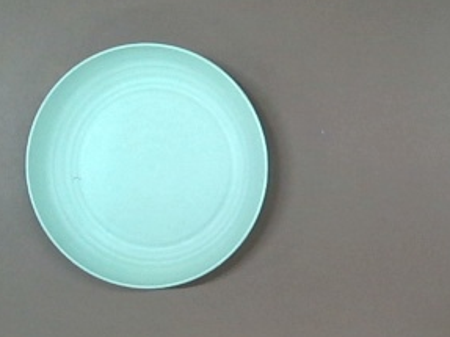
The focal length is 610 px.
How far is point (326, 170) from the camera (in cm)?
57.6
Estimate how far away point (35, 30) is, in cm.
58.5
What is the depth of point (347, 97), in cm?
57.2
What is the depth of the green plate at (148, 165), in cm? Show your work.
Actual span ≈ 22.7 cm
Opposite edges: (61, 79), (234, 252)
Span in pixels = √((234 - 61)² + (252 - 79)²) = 245 px
Distance from the camera = focal length · actual span / span in pixels = 610 · 22.7 / 245 = 56.5 cm
